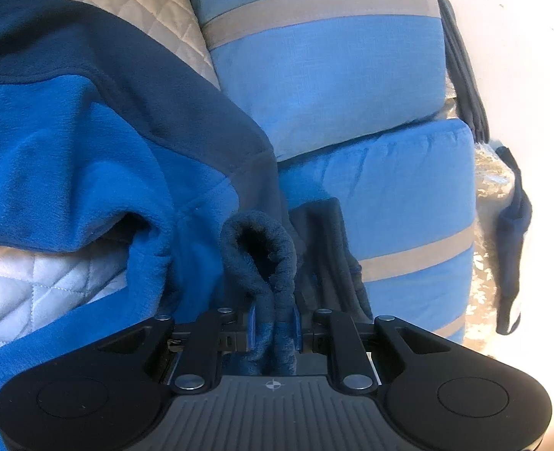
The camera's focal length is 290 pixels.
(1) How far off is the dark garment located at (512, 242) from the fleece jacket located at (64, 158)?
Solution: ~69.6 centimetres
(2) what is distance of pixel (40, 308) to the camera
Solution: ~14.1 centimetres
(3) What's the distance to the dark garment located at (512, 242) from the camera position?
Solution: ~44.1 centimetres
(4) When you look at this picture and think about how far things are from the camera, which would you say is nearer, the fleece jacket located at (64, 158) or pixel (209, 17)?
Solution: the fleece jacket located at (64, 158)
